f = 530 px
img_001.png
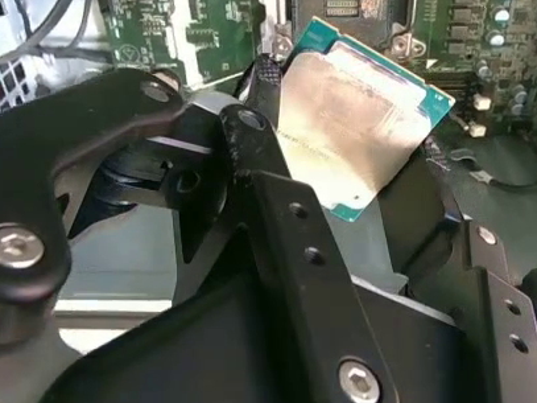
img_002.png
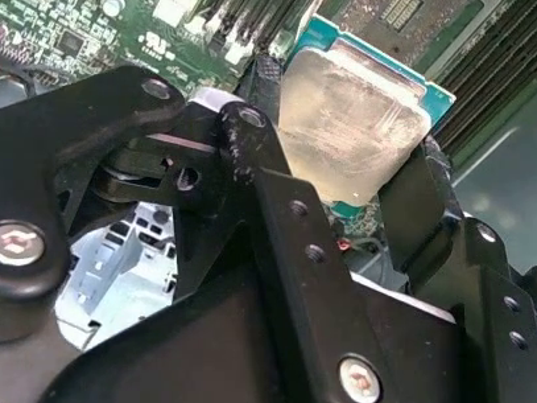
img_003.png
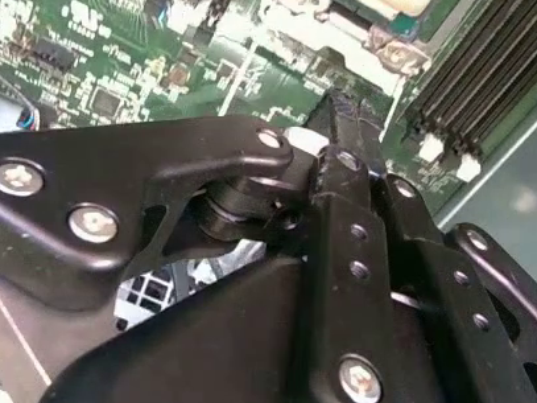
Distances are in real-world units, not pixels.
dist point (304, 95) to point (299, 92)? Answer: It's about 0.1 inches.
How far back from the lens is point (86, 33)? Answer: It's roughly 8.5 inches from the lens.
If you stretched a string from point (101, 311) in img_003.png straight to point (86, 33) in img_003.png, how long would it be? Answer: Estimated: 6.8 inches.
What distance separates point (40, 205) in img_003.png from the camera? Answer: About 2.8 inches.
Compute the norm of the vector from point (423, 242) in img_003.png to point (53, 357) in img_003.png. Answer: The distance is about 2.6 inches.
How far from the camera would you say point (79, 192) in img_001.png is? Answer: It's 3.5 inches away.
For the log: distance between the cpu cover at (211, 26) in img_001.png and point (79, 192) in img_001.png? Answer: It's about 9.5 inches.
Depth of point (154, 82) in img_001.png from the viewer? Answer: It's about 4.1 inches away.
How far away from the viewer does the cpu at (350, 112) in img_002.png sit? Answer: Its depth is about 5.4 inches.
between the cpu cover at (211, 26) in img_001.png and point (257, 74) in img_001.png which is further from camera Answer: My answer is the cpu cover at (211, 26) in img_001.png.
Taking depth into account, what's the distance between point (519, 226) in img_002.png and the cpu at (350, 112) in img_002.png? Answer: Close to 5.8 inches.
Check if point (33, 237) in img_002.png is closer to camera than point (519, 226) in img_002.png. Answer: Yep
